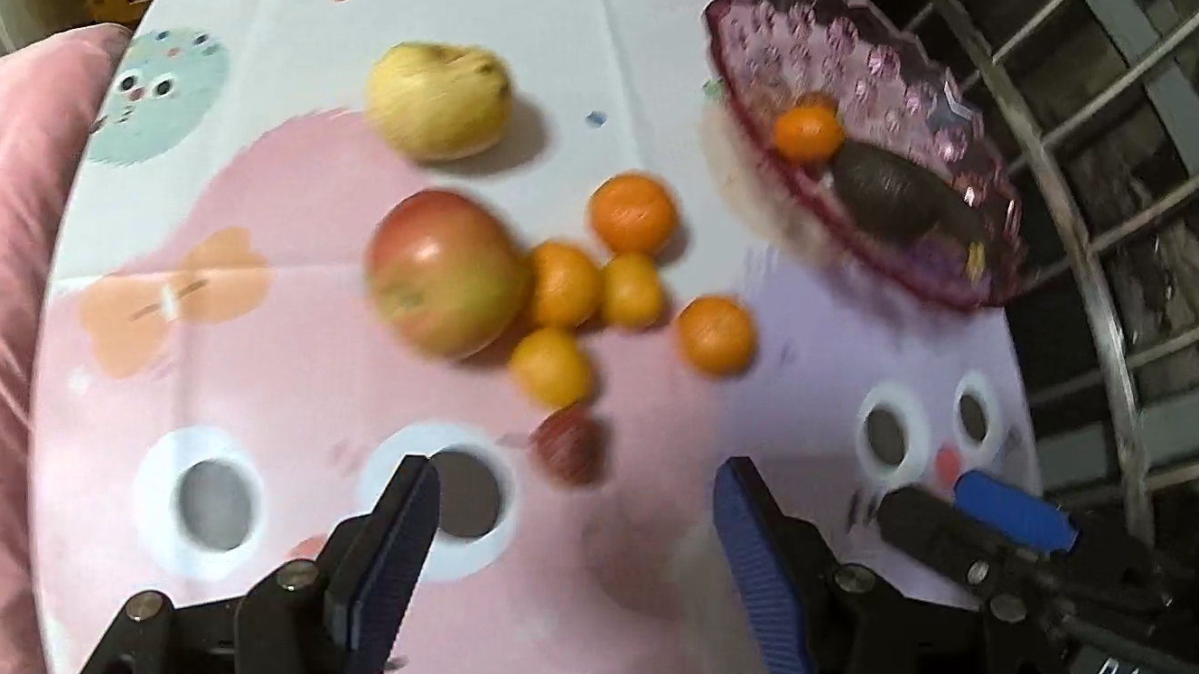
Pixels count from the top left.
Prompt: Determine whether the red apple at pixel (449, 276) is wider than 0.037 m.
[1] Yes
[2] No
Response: 1

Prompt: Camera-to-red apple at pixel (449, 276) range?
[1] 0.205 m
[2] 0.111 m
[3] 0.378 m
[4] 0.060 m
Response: 1

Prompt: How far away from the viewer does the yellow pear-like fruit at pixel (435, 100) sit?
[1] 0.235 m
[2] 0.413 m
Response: 1

